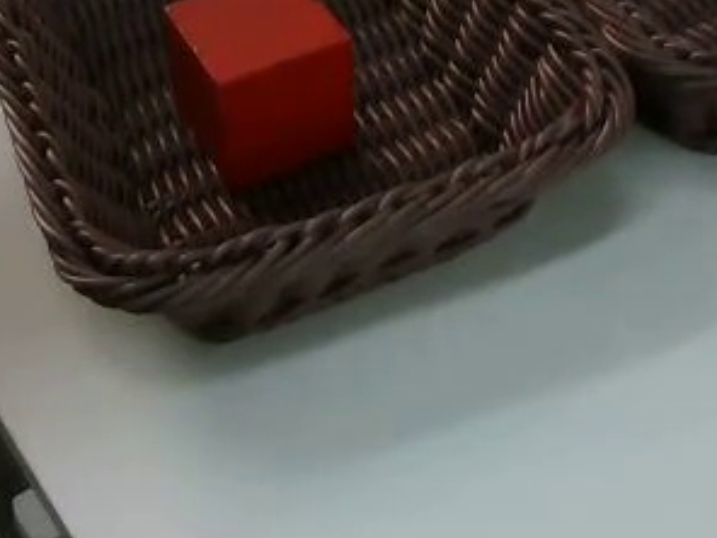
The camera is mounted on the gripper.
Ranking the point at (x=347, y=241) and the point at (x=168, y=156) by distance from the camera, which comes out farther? point at (x=168, y=156)
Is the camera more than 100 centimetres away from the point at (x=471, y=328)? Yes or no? No
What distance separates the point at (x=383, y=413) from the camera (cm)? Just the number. 46.6
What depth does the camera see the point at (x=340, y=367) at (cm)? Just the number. 47.9
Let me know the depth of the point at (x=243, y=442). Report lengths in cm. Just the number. 46.0
